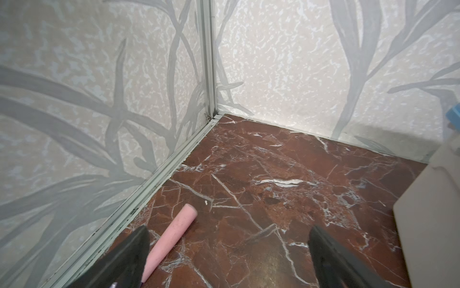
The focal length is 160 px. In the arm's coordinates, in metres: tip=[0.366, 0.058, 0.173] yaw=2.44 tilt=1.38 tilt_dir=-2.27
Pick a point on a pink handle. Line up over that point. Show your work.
Pink handle: pixel (171, 239)
Spot straight below the gripper: below the picture
Gap right in the picture ≈ -0.078 m
Gap up in the picture ≈ 0.063 m
Picture right, in the arm's axes = (cos(yaw), sin(yaw)) = (cos(2.44), sin(2.44)) = (-0.764, 0.645)
Picture up, in the arm's axes = (-sin(yaw), cos(yaw)) = (-0.645, -0.764)
Move = gap right × picture right + gap up × picture up = -0.078 × (-0.764, 0.645) + 0.063 × (-0.645, -0.764) = (0.019, -0.098) m
Goal = tip + move = (0.366, 0.058) + (0.019, -0.098) = (0.385, -0.040) m
Length of the move = √(0.019² + (-0.098)²) = 0.100 m
Lined up before moving (within 0.02 m)? 0.100 ≥ 0.02, so no
